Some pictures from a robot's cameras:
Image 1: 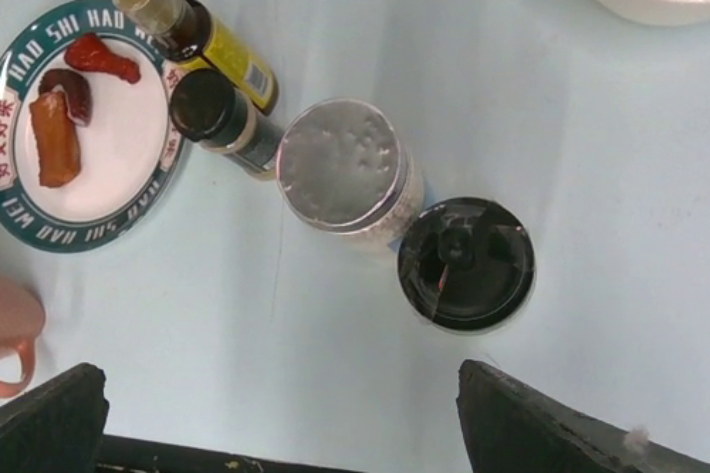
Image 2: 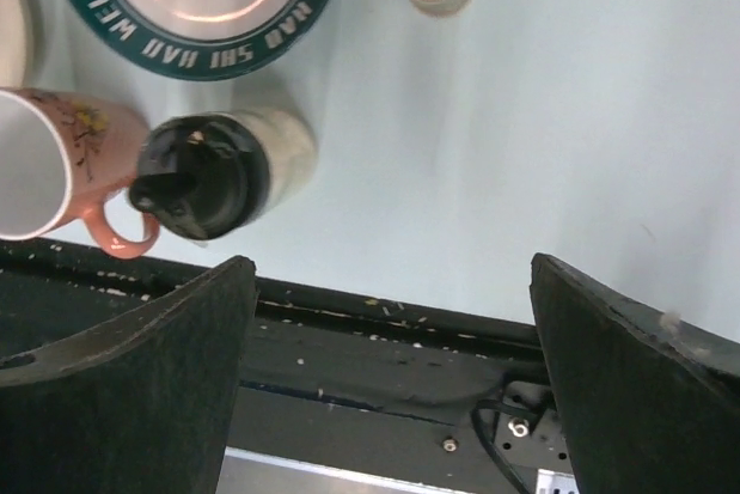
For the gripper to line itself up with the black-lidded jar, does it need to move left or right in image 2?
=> left
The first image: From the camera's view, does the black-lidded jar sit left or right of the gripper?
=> left
